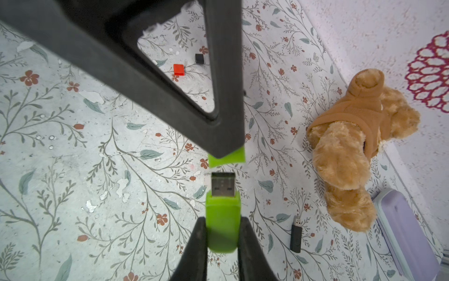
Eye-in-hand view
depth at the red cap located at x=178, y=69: 26.7 cm.
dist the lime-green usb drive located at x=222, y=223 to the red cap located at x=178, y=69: 24.9 cm.
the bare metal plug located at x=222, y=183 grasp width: 1.3 cm.
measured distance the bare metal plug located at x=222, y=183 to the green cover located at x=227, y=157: 1.9 cm.
